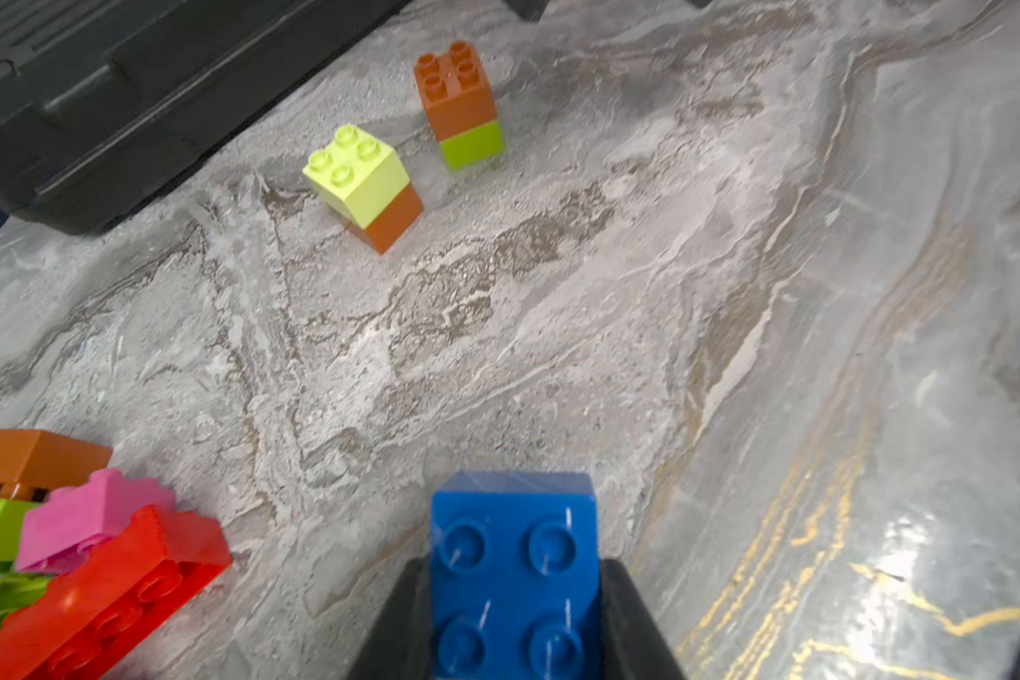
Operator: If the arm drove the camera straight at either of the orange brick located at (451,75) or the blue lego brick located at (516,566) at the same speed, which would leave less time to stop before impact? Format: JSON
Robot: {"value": "the blue lego brick"}
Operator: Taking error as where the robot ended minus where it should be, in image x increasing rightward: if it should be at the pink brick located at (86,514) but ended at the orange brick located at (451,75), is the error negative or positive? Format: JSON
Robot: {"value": "positive"}
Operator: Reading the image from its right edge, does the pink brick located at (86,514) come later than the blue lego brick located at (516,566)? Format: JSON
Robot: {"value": "yes"}
